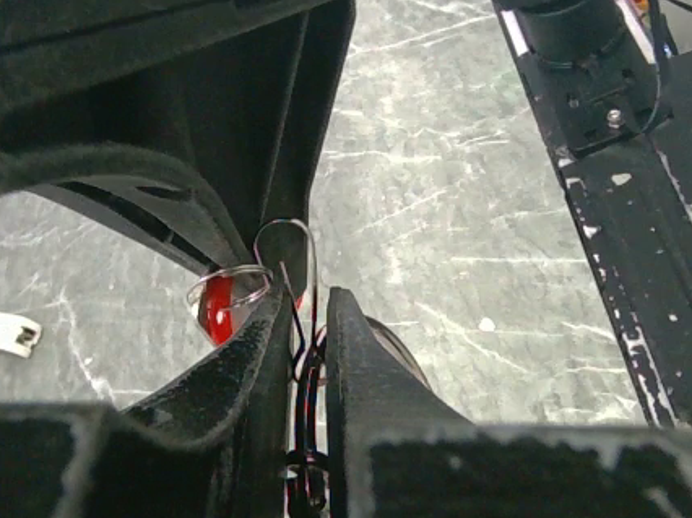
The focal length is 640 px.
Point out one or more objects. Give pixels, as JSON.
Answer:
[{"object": "keyring", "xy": [249, 276]}]

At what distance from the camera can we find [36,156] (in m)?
0.061

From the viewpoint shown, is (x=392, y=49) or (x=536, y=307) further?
(x=392, y=49)

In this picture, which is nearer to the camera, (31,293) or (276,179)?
(276,179)

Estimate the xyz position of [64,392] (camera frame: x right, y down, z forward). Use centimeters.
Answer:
(-26.4, 12.4, 59.7)

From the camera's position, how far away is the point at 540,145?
460 mm

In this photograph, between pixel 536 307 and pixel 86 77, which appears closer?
pixel 86 77

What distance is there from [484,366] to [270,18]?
1.112ft

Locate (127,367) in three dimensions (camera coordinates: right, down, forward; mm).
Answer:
(-195, 97, 569)

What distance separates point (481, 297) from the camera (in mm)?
428

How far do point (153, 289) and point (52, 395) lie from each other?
0.139 meters

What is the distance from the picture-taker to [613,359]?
368 mm

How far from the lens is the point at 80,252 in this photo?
0.693m

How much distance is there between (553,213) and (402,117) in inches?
6.75

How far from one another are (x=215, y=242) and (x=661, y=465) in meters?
0.094

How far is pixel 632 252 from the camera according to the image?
0.389 m

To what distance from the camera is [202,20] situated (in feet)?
0.267

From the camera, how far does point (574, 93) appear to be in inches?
17.76
